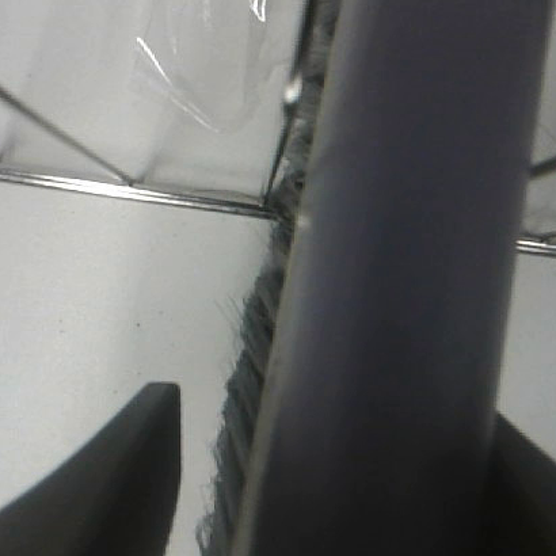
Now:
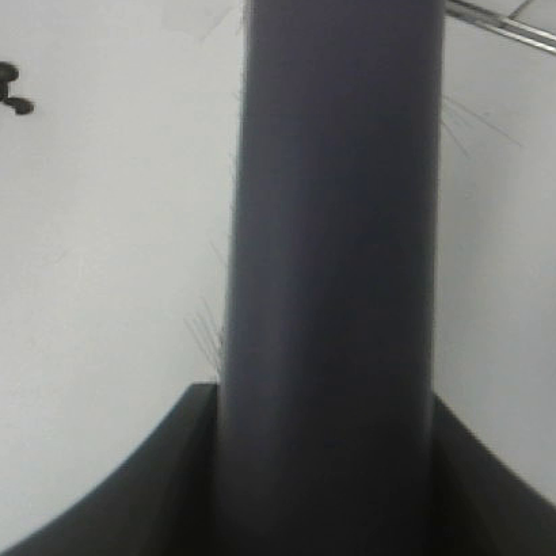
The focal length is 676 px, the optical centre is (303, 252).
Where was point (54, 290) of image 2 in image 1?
out of view
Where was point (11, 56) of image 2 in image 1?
out of view
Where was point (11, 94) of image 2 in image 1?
out of view
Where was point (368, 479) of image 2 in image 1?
moved
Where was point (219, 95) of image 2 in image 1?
out of view
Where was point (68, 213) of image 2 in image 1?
out of view
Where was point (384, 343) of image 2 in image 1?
moved
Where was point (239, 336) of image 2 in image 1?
moved
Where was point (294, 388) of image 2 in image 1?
moved
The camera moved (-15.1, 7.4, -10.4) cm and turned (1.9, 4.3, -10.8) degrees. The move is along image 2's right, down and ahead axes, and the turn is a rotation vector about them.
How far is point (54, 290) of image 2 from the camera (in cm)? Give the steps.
Same point in image 1: out of view, so can't triangulate
Depth ≈ 26.4 cm
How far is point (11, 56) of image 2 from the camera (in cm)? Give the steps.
Same point in image 1: out of view, so can't triangulate
Depth ≈ 26.1 cm
